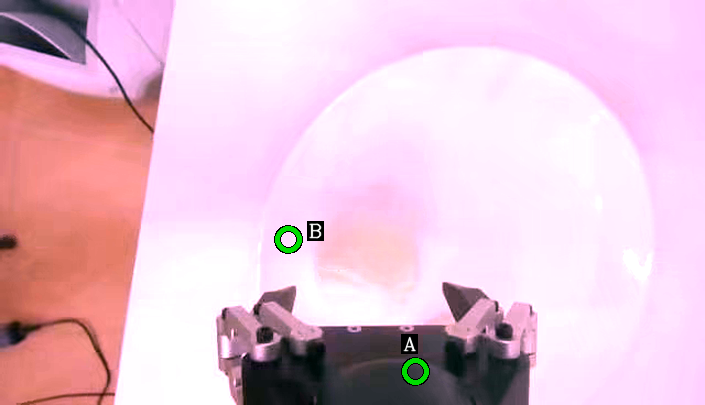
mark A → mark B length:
0.15 metres.
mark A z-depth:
0.13 metres.
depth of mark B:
0.26 metres.
